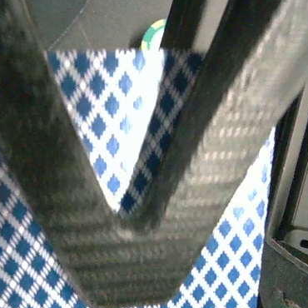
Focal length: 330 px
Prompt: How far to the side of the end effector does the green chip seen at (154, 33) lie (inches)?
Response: right 1.1 inches

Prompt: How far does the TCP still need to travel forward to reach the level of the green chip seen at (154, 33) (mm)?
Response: 156 millimetres

